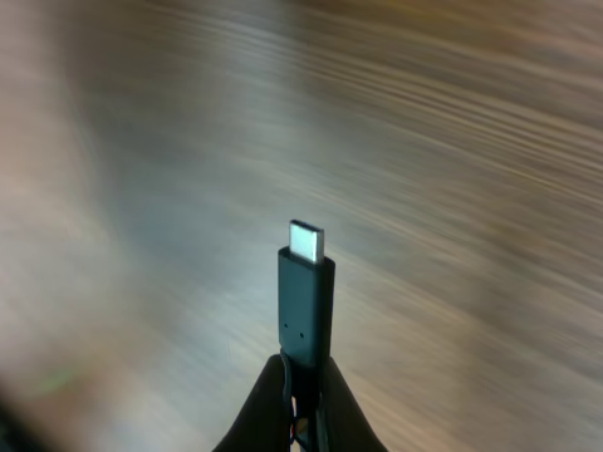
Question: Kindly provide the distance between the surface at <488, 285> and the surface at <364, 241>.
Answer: Around 4.2 centimeters.

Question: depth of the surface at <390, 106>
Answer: Around 12.7 centimeters.

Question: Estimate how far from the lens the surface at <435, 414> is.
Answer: Around 14.6 centimeters.

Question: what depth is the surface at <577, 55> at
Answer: Around 10.1 centimeters.

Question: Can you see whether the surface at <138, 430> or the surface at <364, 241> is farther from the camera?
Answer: The surface at <138, 430>.

